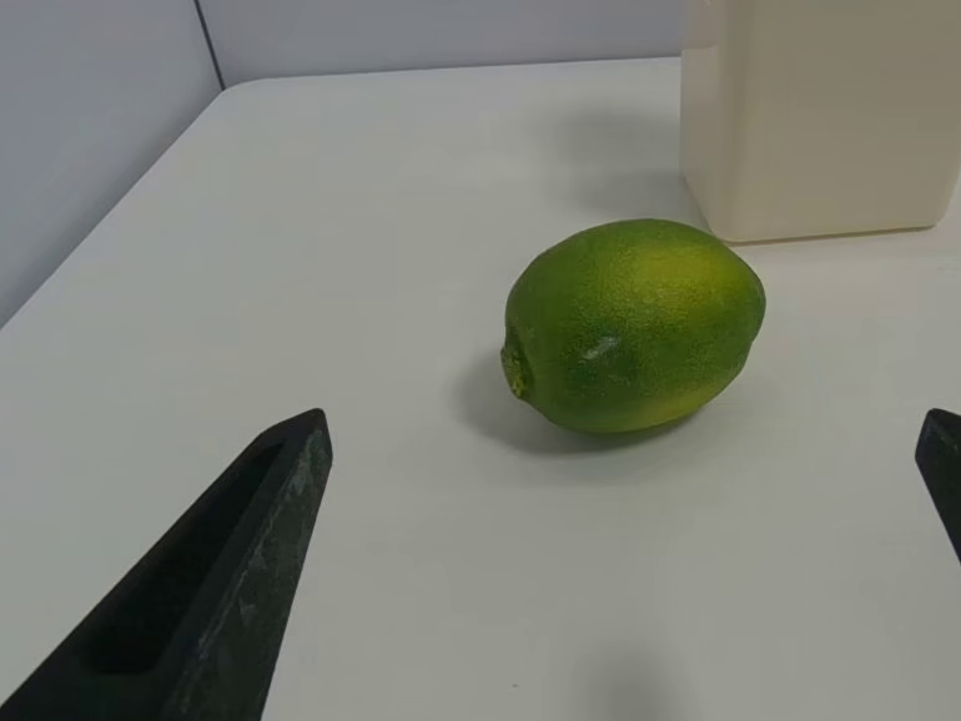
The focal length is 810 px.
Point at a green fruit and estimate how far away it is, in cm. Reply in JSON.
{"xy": [634, 326], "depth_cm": 24.6}
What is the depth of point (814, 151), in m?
0.339
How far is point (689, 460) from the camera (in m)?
0.273
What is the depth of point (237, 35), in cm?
57.8
